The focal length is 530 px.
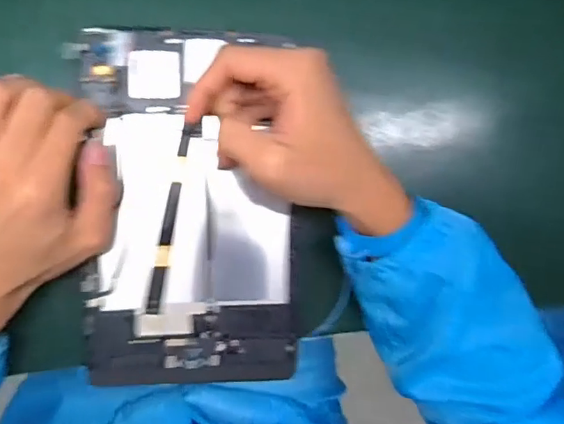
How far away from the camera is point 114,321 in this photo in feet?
1.256

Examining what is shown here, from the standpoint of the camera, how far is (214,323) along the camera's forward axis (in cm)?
38.7

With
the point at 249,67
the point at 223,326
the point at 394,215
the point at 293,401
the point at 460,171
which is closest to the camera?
the point at 249,67

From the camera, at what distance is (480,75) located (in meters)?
0.999

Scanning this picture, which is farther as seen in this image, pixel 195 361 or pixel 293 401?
pixel 293 401

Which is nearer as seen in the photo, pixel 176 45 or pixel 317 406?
pixel 176 45

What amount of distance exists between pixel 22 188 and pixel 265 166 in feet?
0.455

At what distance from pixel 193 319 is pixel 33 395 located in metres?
0.256

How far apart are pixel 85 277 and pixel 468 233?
265 mm

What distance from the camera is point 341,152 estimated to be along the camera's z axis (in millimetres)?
331

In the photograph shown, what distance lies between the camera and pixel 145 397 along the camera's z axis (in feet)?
1.686

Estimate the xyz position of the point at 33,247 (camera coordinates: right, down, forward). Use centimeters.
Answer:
(-15.1, 2.1, 32.3)

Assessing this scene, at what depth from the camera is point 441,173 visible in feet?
3.181

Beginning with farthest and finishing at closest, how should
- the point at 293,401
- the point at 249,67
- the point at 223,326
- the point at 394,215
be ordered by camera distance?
the point at 293,401
the point at 223,326
the point at 394,215
the point at 249,67

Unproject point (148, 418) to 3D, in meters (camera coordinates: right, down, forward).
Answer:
(-0.123, 0.191, 0.491)

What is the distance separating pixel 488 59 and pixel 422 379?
0.786 m

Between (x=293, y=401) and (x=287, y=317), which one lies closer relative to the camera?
(x=287, y=317)

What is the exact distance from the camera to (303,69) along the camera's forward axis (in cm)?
31.2

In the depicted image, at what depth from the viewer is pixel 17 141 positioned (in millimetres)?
304

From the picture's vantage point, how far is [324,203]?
0.335 metres

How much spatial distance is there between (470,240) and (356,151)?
0.099 meters

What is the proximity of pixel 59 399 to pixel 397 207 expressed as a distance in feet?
1.249

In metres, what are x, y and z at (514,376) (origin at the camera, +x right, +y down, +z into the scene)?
(0.162, 0.114, 0.371)
